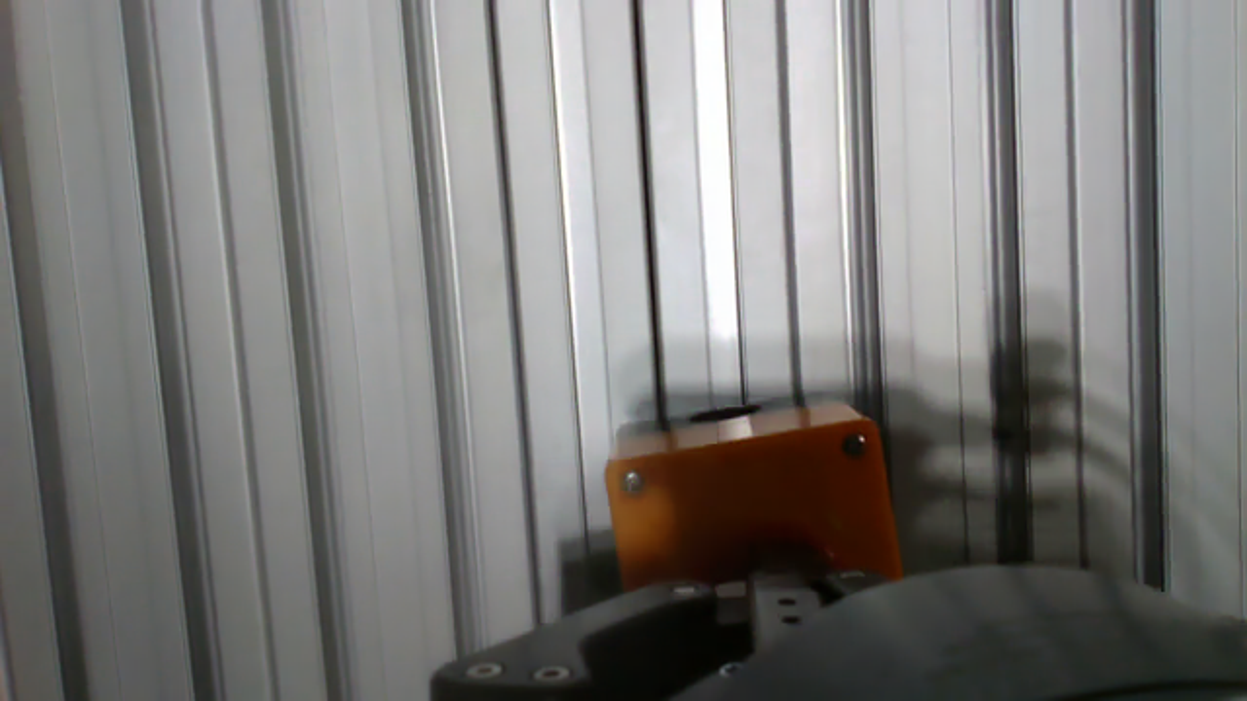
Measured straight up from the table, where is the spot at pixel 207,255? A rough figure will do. The spot at pixel 207,255 is 0 millimeters above the table.
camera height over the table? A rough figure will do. The camera is 281 millimeters above the table.
